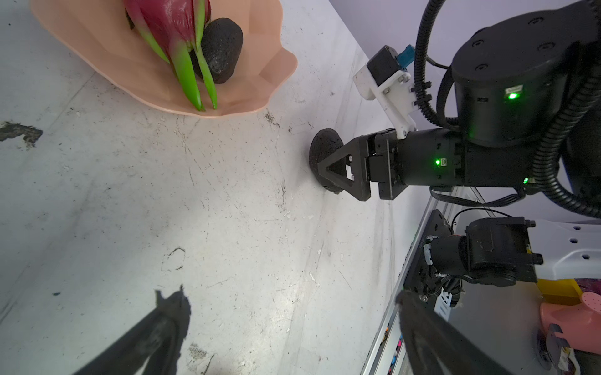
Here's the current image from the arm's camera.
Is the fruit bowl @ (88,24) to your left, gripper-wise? yes
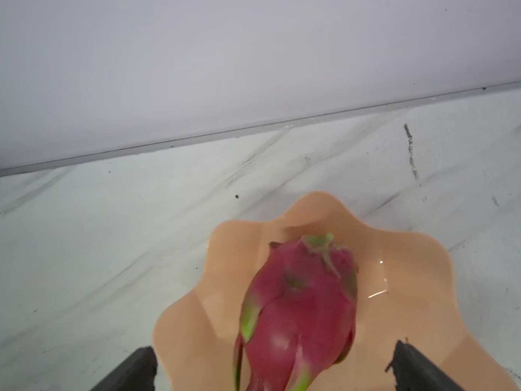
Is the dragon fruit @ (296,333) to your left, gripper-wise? no
